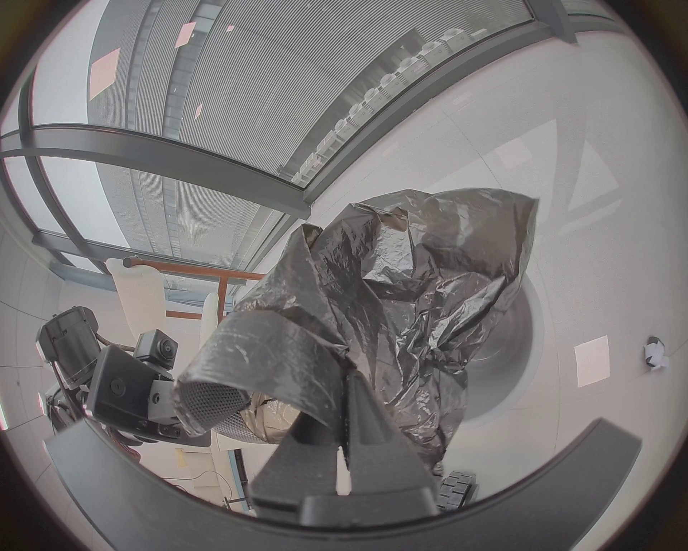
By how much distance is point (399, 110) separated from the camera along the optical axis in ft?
1.652

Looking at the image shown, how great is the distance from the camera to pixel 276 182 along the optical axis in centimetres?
84.9

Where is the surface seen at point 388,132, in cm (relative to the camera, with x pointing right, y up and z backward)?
(17.6, 55.1, -59.7)

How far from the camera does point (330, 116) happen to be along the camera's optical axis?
56.1 cm

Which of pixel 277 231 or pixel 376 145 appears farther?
pixel 277 231

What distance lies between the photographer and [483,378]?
278 mm

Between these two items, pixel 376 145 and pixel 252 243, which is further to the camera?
pixel 252 243

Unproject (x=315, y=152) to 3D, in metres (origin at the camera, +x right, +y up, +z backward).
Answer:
(-0.121, 0.532, -0.712)

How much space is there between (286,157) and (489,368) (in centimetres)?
98.5

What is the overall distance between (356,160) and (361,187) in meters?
0.155

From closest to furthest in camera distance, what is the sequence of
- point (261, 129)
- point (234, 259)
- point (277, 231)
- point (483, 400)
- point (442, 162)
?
point (483, 400)
point (442, 162)
point (261, 129)
point (277, 231)
point (234, 259)

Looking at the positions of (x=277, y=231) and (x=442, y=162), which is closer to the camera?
(x=442, y=162)

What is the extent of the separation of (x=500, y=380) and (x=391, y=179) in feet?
2.024

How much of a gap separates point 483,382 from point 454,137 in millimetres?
610

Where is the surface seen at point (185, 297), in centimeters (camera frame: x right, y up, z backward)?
(-194.4, -27.1, -184.8)

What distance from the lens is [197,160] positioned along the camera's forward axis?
23.87 inches

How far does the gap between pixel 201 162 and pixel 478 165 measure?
1027 millimetres

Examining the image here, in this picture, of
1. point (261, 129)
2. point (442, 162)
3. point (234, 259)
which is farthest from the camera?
point (234, 259)

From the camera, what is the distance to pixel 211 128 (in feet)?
1.677

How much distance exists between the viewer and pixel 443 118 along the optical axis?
427 millimetres

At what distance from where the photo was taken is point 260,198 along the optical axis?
2.571 feet

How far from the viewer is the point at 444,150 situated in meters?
0.423

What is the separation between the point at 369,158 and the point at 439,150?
1.018 feet
